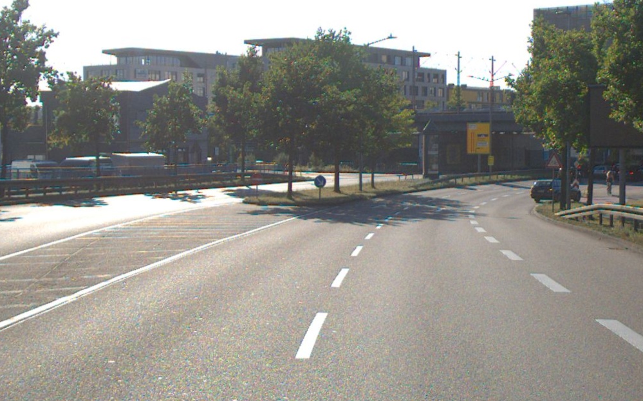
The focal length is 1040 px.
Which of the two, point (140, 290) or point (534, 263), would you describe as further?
point (534, 263)

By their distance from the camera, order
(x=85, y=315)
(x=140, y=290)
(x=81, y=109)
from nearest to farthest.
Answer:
(x=85, y=315) < (x=140, y=290) < (x=81, y=109)

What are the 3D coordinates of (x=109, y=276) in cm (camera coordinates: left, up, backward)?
(317, -110, -1605)

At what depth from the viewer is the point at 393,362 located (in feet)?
29.0

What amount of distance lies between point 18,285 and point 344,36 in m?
51.7

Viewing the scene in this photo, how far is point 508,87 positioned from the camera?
171ft

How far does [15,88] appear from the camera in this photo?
141 feet

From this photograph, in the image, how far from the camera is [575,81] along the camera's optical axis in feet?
130

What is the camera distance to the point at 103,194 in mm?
52641

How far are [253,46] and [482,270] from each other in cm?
6313

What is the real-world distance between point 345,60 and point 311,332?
175 ft

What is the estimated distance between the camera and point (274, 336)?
34.1ft

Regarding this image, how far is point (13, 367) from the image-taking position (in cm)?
875

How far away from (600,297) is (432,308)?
2967mm

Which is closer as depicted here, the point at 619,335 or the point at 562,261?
the point at 619,335

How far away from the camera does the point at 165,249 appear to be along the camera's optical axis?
21.5 metres

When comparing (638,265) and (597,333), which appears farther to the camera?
(638,265)

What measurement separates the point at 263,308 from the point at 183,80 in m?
55.6

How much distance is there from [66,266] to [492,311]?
8454mm

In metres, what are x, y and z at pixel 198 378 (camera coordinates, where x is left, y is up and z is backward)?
(0.94, -1.31, -8.19)

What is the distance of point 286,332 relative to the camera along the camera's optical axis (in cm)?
1046

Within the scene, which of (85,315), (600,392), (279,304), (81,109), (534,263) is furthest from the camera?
(81,109)

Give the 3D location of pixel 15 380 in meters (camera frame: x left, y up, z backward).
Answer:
(2.32, -1.30, -8.20)
